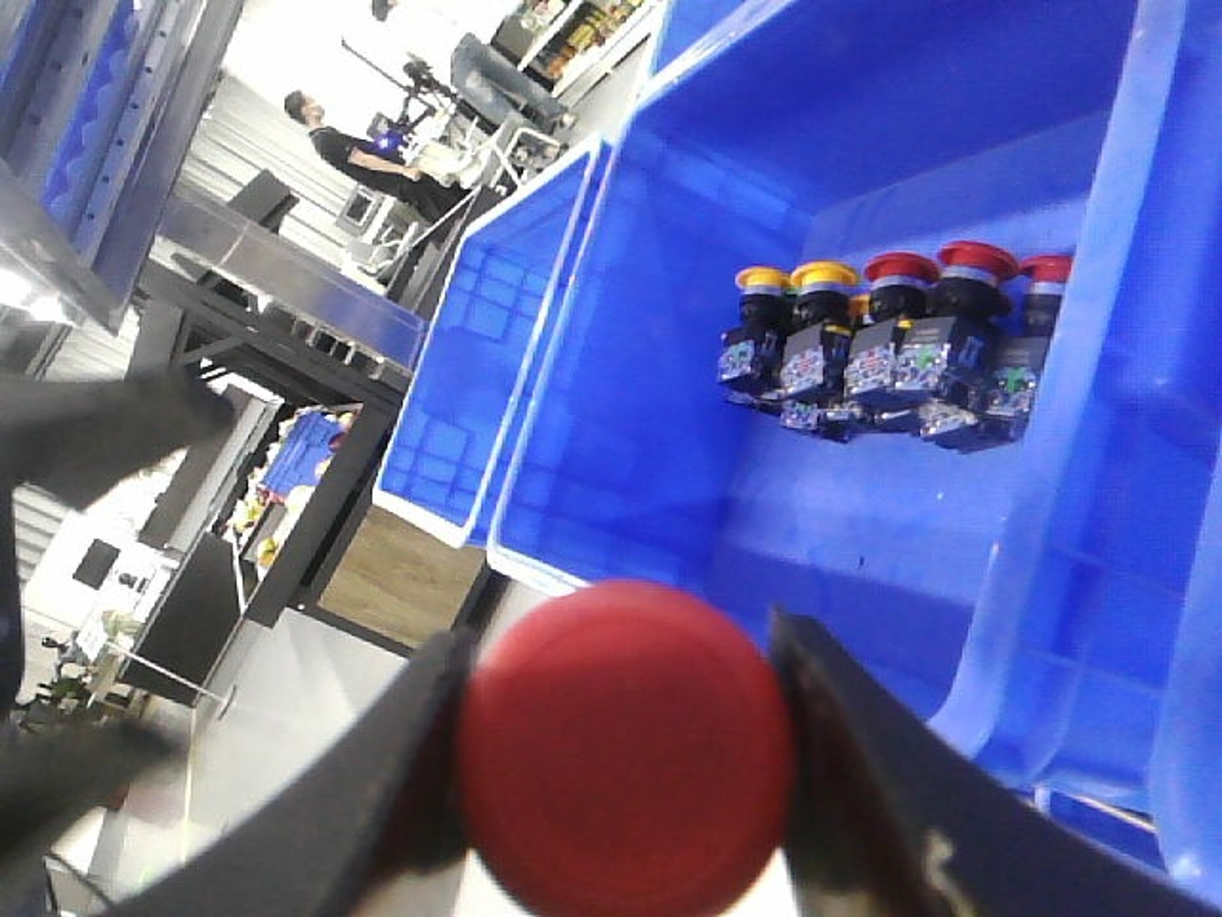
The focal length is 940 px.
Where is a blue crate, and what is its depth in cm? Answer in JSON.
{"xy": [472, 386], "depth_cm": 107.8}
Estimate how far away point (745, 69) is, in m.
0.533
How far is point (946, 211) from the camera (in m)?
0.556
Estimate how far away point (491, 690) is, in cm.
9.7
